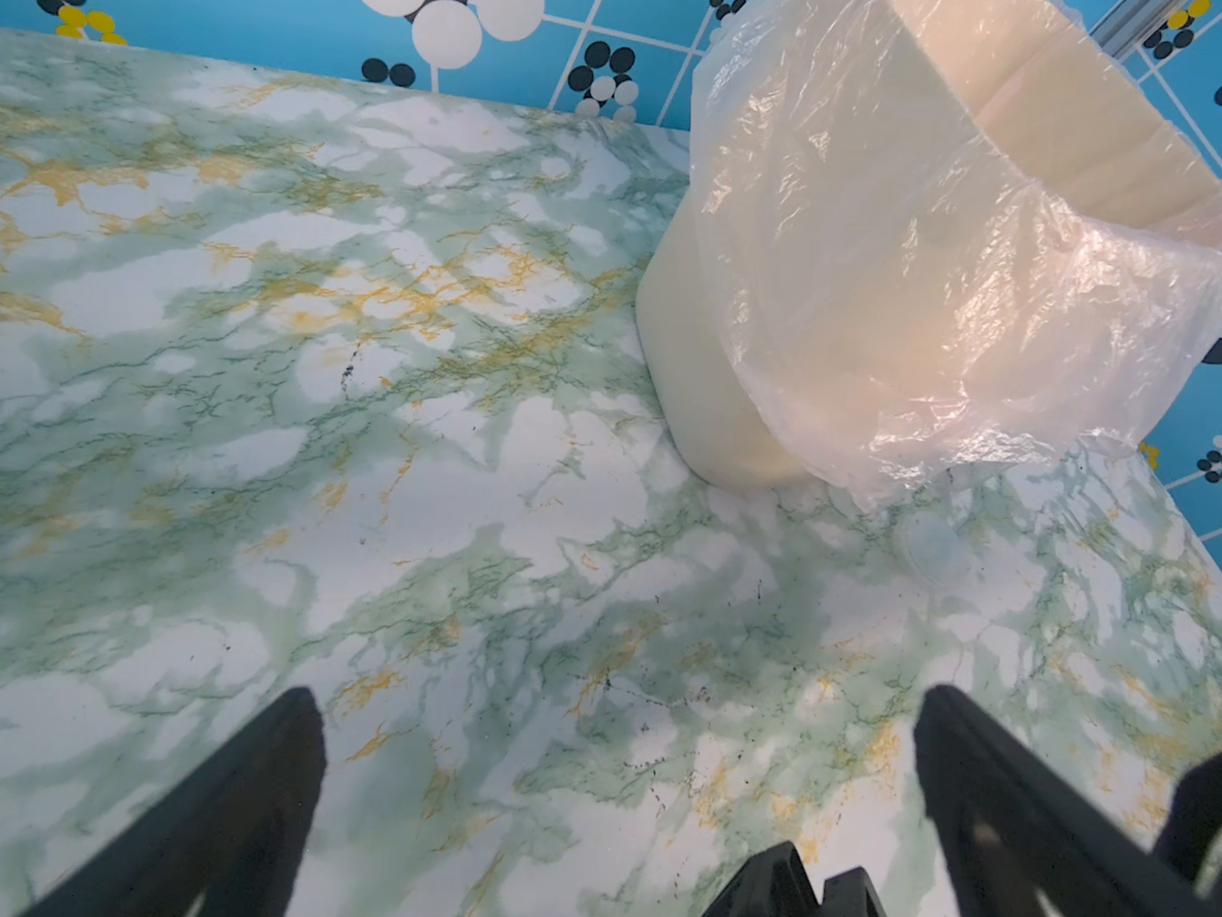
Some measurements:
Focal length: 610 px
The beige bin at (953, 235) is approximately 26 centimeters in width.
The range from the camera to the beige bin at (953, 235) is 22 centimeters.
